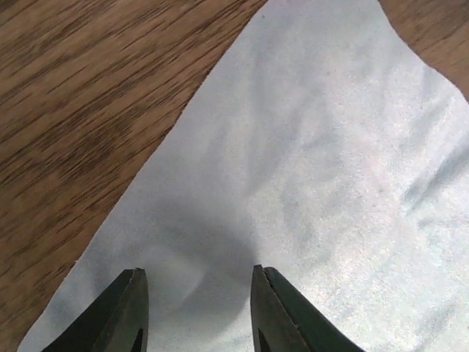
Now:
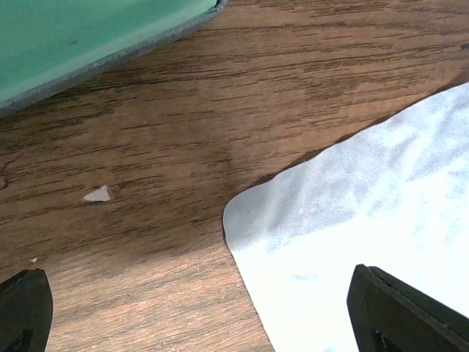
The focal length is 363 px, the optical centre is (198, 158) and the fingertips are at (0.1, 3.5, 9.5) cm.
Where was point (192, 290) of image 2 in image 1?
out of view
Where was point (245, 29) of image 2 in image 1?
out of view
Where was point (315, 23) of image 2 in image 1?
[21, 81]
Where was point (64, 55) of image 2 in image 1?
out of view
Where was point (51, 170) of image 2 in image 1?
out of view
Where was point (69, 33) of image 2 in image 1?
out of view
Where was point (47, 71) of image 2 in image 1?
out of view
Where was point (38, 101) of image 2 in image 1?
out of view
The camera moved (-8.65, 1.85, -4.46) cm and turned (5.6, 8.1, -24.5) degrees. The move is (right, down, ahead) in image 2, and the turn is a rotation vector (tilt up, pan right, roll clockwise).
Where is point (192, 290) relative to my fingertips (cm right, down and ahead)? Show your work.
Same point in image 1: out of view, so can't triangulate
Depth ≈ 12.6 cm
Right of the camera = (x - centre x) × depth / focal length = (192 - 198) × 12.6 / 363 = -0.2 cm
Down from the camera = (y - centre y) × depth / focal length = (290 - 158) × 12.6 / 363 = 4.6 cm
Offset = (right, down, depth) - fingertips = (-0.2, 4.6, 12.6) - (0.1, 3.5, 9.5) = (-0.3, 1.1, 3.1) cm
Would closing now pinch that exact spot? no
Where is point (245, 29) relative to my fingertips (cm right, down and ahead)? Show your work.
Same point in image 1: out of view, so can't triangulate
Depth ≈ 12.2 cm
Right of the camera = (x - centre x) × depth / focal length = (245 - 198) × 12.2 / 363 = 1.6 cm
Down from the camera = (y - centre y) × depth / focal length = (29 - 158) × 12.2 / 363 = -4.3 cm
Offset = (right, down, depth) - fingertips = (1.6, -4.3, 12.2) - (0.1, 3.5, 9.5) = (1.5, -7.8, 2.7) cm
Would closing now pinch that exact spot? no
